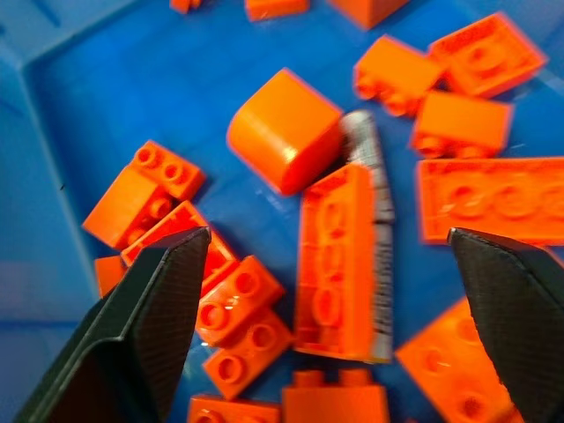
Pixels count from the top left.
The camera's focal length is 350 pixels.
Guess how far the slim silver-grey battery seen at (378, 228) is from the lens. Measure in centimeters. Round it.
13 centimeters

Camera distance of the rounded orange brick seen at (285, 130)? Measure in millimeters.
128 millimeters

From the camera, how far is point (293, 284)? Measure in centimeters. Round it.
14 centimeters

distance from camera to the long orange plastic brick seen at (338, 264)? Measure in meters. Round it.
0.12 meters

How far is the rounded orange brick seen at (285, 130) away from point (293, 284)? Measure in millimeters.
59 millimeters

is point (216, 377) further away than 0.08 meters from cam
yes

